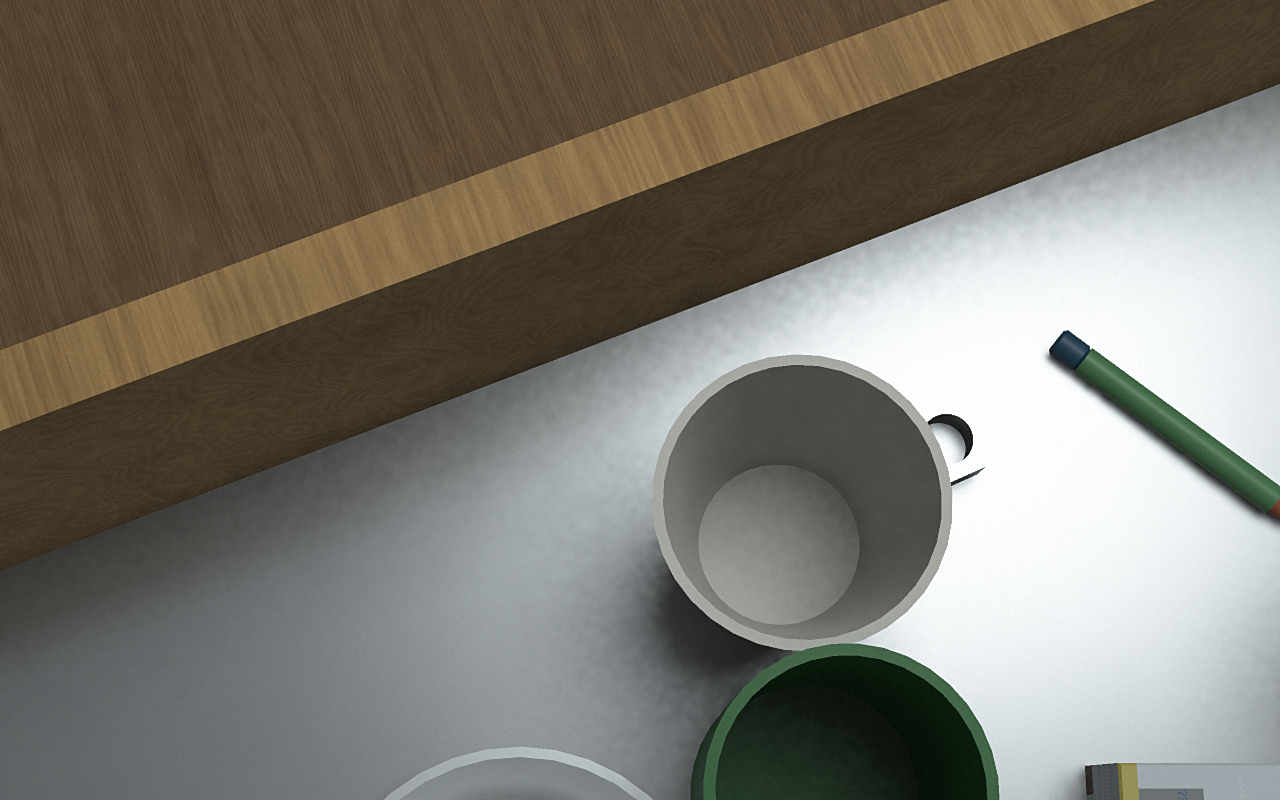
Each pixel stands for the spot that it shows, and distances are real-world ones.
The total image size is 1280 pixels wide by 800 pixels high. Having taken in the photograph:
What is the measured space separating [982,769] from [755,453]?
142mm

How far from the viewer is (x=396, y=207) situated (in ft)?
1.411

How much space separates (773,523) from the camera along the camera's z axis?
0.534 m

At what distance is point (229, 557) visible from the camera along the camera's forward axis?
53.5 cm

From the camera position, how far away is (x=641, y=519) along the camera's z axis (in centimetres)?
53.8

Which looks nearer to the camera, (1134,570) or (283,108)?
(1134,570)

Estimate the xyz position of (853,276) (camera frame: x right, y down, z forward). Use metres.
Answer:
(0.071, -0.041, 0.557)

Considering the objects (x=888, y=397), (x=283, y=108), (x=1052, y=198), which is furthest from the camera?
(x=283, y=108)

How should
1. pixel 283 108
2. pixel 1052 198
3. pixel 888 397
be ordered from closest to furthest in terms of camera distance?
pixel 888 397
pixel 1052 198
pixel 283 108

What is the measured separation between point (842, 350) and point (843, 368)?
8.8cm

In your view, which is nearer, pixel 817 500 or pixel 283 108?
pixel 817 500

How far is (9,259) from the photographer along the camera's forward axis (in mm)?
1475

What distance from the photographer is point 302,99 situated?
1.510 meters

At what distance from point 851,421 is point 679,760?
12.1 cm

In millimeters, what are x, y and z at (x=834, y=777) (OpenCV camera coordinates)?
(60, 116, 515)

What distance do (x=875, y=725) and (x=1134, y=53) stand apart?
21.5 cm

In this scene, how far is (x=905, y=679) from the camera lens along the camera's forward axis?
0.435m

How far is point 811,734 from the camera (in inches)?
20.40

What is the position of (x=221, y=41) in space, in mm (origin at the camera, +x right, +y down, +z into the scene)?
(-381, -326, 1524)

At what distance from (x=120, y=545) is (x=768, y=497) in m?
0.208

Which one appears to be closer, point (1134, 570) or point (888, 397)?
point (888, 397)

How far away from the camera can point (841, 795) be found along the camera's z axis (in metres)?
0.514

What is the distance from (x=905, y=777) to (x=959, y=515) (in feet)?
0.279
